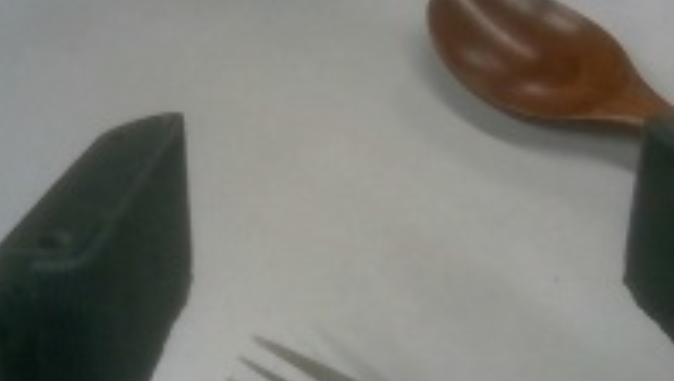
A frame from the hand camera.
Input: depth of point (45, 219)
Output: 0.075 metres
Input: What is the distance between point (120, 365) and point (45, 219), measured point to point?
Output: 0.017 metres
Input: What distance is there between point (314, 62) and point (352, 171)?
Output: 0.047 metres
